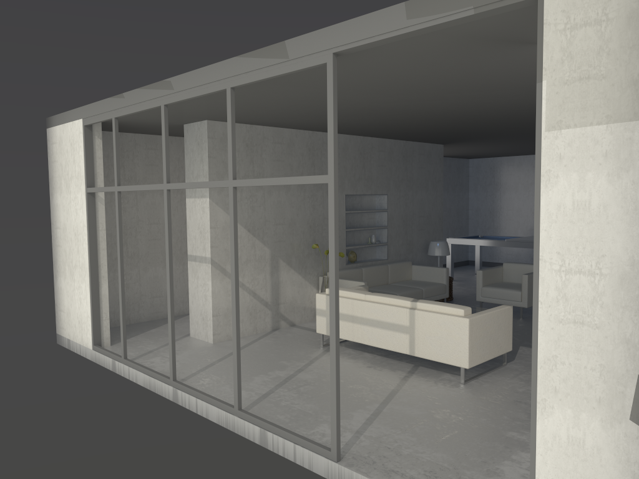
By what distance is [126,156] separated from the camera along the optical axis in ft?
23.5

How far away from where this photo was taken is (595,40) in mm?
2194

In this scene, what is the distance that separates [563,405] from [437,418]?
5.97 feet

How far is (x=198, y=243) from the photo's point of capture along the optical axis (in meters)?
6.36

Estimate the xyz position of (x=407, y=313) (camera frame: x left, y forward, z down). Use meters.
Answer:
(-0.82, 5.17, 0.69)

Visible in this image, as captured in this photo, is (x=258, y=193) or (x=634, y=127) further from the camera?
(x=258, y=193)

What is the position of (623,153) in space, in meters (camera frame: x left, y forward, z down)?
(-1.18, 2.15, -0.33)

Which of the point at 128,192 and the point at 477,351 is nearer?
the point at 477,351

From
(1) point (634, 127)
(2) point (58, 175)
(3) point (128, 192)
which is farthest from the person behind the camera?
(3) point (128, 192)

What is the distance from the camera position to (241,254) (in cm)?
648

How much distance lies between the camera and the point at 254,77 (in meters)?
3.76

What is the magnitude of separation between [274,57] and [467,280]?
26.5 feet

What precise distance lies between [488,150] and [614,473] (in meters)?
9.02

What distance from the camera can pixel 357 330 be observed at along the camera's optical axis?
563 centimetres

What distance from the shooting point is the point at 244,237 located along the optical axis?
651 centimetres

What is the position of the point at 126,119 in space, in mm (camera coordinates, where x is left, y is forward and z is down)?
(2079, 5957, -1293)

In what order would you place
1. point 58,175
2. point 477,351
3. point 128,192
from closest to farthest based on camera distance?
point 477,351 → point 58,175 → point 128,192

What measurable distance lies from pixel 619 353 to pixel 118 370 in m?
4.77

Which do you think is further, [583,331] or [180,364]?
[180,364]

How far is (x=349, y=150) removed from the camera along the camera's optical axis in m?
7.70

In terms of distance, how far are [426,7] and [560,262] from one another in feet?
4.59

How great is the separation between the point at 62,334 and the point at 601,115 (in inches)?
251

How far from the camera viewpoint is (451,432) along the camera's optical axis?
383 centimetres
